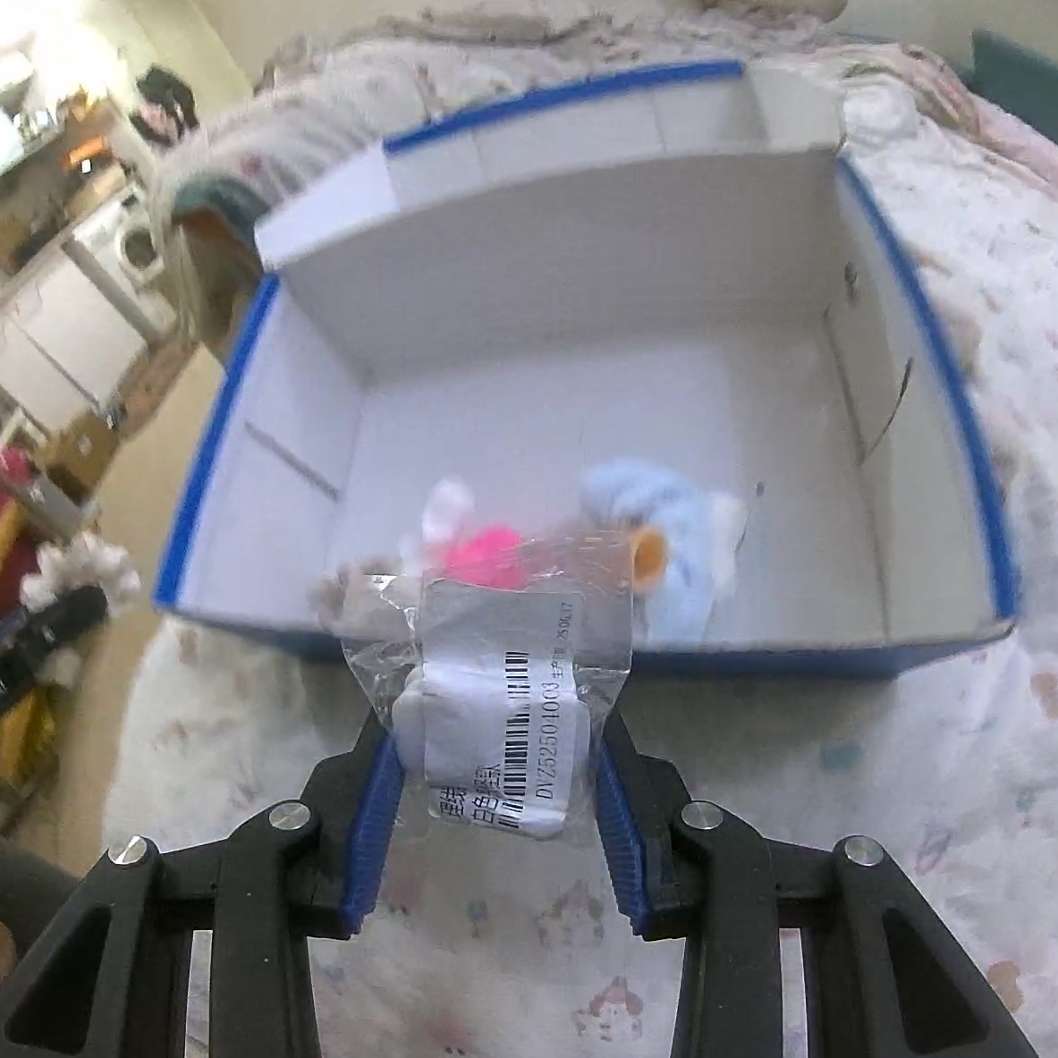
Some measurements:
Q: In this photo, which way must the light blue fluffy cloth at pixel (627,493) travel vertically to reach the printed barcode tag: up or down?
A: Down
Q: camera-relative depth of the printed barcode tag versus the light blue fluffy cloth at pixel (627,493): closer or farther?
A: Closer
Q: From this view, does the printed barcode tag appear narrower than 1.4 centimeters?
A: Nope
